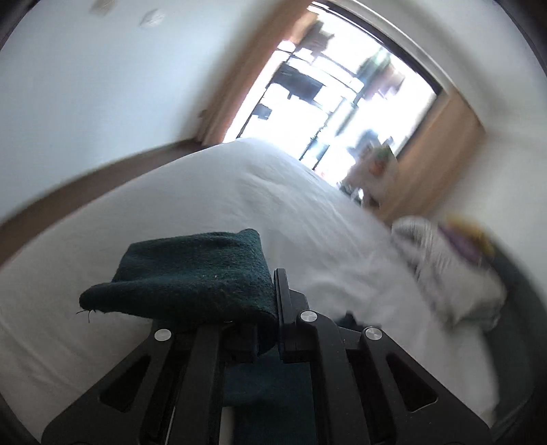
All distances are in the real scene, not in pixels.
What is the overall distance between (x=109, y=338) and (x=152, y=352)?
22.8cm

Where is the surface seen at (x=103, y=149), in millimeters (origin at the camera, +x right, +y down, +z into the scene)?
(-998, -430, 925)

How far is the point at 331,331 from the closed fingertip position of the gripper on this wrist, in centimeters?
7.2

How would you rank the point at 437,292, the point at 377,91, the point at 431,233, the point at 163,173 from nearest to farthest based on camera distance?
the point at 163,173 < the point at 437,292 < the point at 431,233 < the point at 377,91

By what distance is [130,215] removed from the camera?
0.332 metres

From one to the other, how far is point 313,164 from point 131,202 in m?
2.388

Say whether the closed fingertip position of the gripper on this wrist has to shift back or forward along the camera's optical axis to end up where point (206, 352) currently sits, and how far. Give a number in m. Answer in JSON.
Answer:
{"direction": "back", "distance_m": 0.075}

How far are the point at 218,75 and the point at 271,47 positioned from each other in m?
0.644

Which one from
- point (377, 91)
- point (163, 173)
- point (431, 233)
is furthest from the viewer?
point (377, 91)

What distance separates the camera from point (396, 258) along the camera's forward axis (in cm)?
125.5

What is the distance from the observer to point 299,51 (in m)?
1.911

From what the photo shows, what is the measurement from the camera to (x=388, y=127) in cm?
220.7

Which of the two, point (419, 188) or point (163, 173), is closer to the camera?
point (163, 173)

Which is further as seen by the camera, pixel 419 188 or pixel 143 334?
pixel 419 188

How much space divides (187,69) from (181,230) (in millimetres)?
1415

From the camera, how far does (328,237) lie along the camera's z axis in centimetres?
80.9

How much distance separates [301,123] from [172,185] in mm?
2277

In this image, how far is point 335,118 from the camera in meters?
2.220

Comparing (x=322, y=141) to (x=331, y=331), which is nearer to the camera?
(x=331, y=331)

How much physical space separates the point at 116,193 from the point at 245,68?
6.687 feet

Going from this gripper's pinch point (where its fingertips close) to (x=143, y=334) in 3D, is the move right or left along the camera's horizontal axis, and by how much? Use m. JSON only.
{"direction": "left", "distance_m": 0.164}

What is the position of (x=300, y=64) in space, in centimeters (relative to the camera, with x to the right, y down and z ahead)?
(38.7, -189.4, 200.1)

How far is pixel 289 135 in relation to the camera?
2.455 metres

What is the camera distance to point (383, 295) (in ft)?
2.373

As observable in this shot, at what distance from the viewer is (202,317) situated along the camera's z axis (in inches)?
2.65

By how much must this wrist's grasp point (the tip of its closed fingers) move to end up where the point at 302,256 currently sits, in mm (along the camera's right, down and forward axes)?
(100, 70, 466)

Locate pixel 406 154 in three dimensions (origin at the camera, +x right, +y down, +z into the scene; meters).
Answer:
(1.616, -0.769, 1.975)
